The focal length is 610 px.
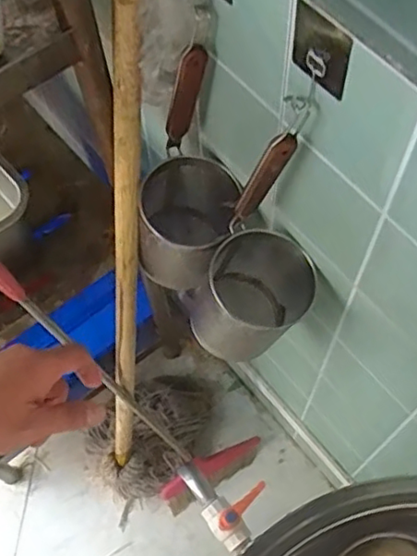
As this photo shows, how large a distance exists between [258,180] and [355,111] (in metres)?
0.14

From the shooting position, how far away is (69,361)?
47.5 centimetres

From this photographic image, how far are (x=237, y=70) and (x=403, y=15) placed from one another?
20.5 centimetres

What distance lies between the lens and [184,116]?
2.468 feet

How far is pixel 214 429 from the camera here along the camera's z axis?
129.7 centimetres

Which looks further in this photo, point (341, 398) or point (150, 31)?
point (341, 398)

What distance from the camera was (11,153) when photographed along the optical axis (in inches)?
42.28

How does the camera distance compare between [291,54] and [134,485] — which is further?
[134,485]

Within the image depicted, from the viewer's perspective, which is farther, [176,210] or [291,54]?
[176,210]

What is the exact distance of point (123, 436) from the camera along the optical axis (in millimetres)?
1178

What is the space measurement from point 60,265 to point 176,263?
0.730 ft

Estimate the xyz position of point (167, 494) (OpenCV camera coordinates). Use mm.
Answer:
(-87, 458, 1258)

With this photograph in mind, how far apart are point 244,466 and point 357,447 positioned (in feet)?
1.00

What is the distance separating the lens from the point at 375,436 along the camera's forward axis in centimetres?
109.6

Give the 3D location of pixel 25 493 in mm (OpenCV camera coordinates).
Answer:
(-405, 477, 1325)

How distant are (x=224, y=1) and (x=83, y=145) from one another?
2.777ft

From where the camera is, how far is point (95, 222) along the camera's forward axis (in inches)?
38.21

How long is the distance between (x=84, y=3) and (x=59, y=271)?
423 mm

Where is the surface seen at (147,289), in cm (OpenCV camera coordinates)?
(-12.5, 2.5, 125.7)

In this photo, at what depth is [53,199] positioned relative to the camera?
1.02m

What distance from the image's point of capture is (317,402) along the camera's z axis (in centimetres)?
114.6

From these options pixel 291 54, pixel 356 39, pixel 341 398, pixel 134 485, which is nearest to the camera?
pixel 356 39

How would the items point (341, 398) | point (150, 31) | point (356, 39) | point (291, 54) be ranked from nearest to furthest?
point (356, 39), point (291, 54), point (150, 31), point (341, 398)
